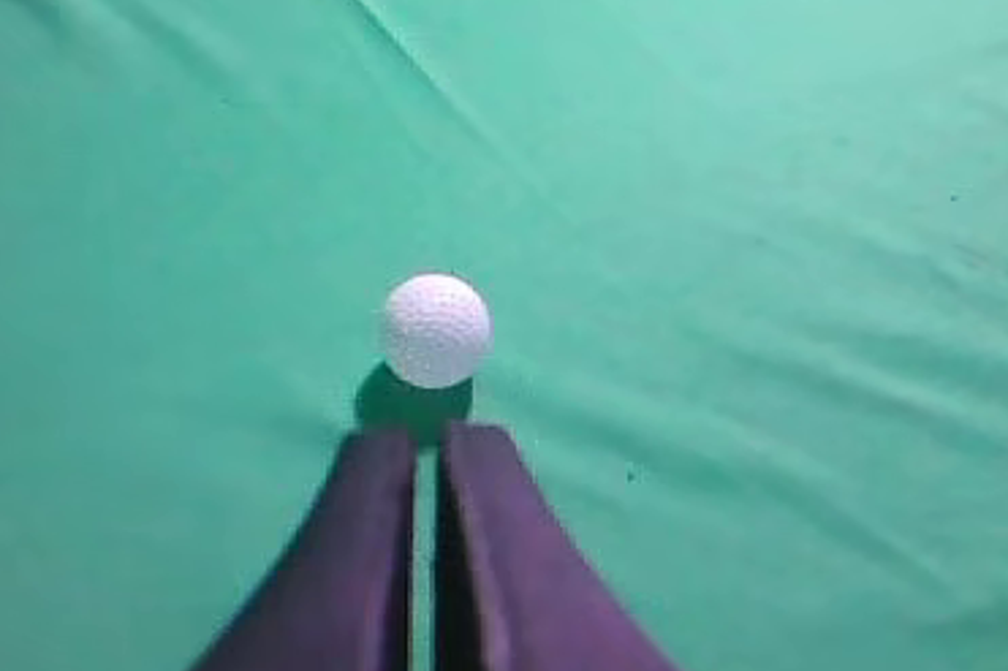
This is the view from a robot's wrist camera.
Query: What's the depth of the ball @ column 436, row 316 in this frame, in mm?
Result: 462 mm
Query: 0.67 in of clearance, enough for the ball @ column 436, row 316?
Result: Nope
